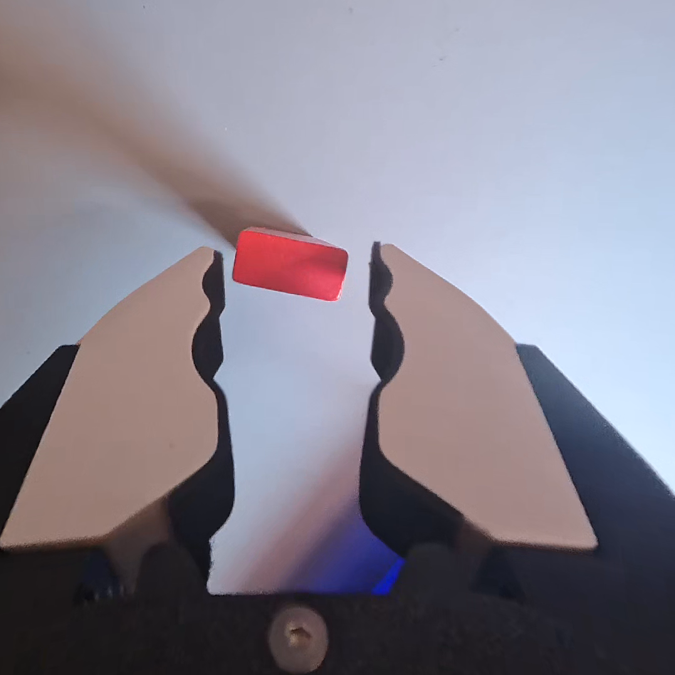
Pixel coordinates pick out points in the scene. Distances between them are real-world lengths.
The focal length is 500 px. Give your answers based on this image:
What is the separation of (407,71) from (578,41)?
7.7 cm

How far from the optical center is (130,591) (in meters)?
0.069

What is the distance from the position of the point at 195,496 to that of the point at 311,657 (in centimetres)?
2.5

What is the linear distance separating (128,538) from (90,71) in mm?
200

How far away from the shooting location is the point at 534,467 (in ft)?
0.248

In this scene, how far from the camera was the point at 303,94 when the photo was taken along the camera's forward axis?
0.206m

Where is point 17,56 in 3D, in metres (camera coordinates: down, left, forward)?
(-0.115, 0.131, 0.186)

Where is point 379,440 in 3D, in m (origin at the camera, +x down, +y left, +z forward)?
(0.015, -0.006, 0.077)

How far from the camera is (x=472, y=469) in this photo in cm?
7.5

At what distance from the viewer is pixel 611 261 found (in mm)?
243

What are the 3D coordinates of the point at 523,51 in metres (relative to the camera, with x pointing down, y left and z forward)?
(-0.125, -0.080, 0.214)

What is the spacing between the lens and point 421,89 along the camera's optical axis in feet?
0.696

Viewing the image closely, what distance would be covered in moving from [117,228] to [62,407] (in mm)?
151

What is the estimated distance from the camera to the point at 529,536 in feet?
0.221

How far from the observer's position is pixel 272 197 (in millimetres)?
214

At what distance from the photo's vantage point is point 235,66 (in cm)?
19.9
